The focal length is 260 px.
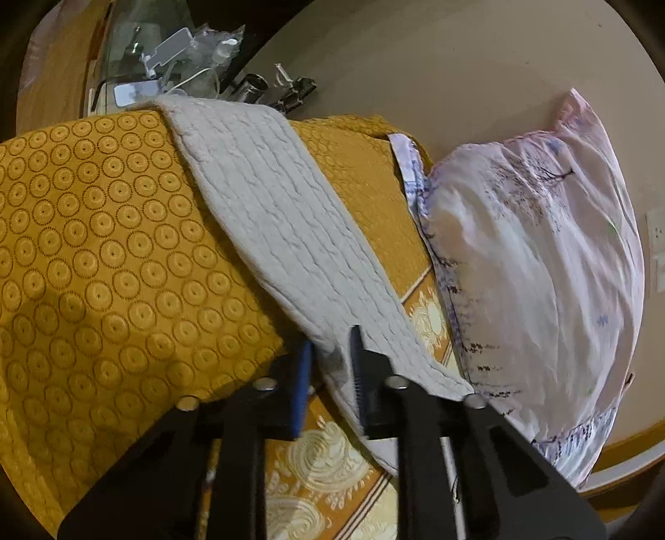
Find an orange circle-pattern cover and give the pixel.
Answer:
(96, 232)

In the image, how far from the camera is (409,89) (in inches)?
15.68

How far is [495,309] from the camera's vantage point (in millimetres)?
268

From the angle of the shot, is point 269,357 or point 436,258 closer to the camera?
point 269,357

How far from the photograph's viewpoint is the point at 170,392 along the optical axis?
2.72 inches

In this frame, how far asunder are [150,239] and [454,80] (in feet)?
1.73

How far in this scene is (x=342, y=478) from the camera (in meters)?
0.11

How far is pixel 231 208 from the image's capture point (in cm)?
10.5

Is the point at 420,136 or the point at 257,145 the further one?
the point at 420,136

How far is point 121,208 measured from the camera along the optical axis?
0.07 meters

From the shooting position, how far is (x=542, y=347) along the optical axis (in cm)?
23.8

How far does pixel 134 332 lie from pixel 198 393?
1.25 inches

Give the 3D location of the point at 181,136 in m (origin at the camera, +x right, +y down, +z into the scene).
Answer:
(-0.068, -0.060, 0.089)

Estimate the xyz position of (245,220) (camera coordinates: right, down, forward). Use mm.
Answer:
(-39, -22, 110)

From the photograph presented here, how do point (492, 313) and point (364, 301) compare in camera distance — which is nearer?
point (364, 301)

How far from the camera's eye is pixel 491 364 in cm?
29.0

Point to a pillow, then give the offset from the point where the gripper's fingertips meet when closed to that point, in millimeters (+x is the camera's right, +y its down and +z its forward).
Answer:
[531,258], offset (241, -49, 108)

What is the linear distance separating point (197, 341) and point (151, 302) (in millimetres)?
23

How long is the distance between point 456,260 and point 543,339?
165mm
